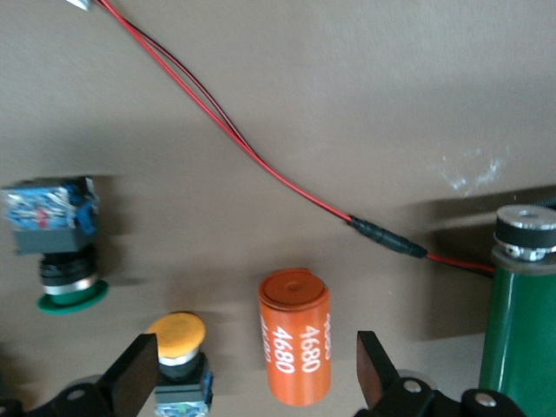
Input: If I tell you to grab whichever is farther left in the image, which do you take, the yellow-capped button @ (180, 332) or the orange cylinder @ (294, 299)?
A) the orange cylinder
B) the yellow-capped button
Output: B
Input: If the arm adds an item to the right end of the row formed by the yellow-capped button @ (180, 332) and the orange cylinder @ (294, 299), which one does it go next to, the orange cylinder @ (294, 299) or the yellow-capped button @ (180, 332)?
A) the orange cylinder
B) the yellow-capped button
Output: A
